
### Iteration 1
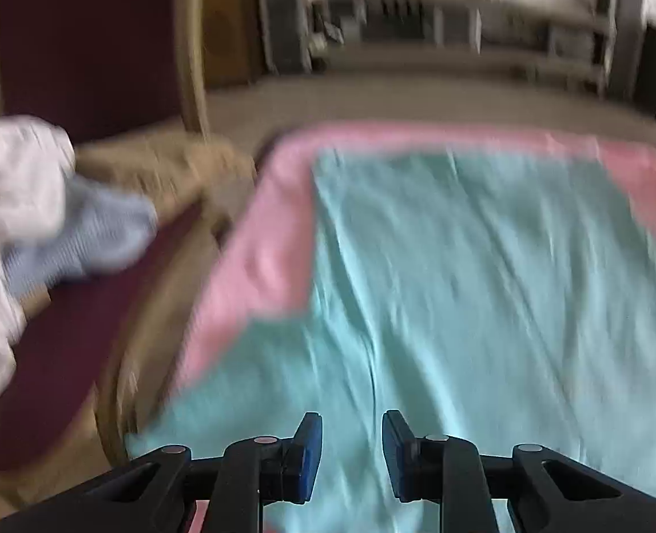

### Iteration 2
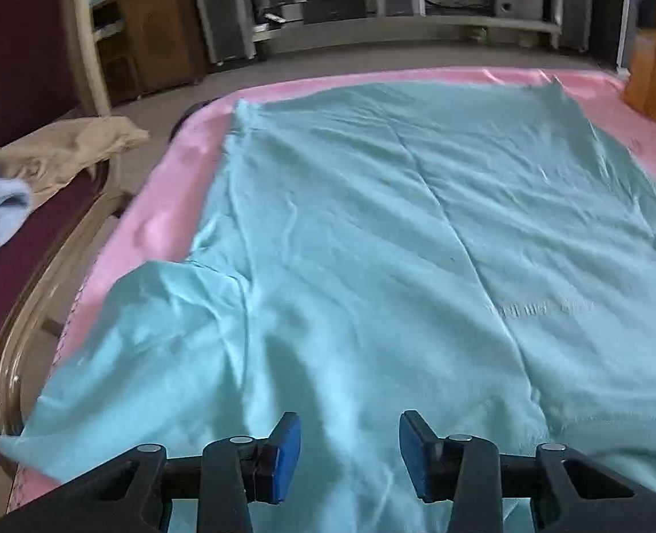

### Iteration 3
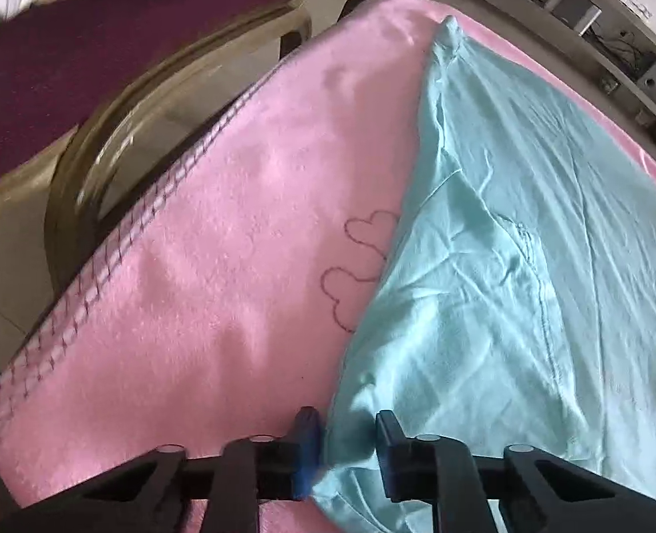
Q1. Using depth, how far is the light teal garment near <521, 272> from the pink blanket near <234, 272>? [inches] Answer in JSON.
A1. {"result_in": 5.3}

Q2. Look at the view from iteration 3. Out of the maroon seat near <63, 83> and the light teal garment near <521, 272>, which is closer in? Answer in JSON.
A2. {"result": "maroon seat"}

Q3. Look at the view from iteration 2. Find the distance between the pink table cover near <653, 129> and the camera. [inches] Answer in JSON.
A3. {"result_in": 14.2}

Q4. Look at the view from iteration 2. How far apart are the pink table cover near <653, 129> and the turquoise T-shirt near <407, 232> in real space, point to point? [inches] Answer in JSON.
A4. {"result_in": 14.5}

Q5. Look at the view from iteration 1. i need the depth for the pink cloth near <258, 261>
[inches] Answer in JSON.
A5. {"result_in": 14.7}

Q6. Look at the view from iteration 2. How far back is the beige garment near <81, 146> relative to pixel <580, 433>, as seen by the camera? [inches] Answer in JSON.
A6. {"result_in": 7.3}

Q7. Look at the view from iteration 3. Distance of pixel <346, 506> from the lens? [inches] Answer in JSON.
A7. {"result_in": 4.8}

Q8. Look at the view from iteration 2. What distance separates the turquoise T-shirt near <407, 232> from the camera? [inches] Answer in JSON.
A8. {"result_in": 9.8}

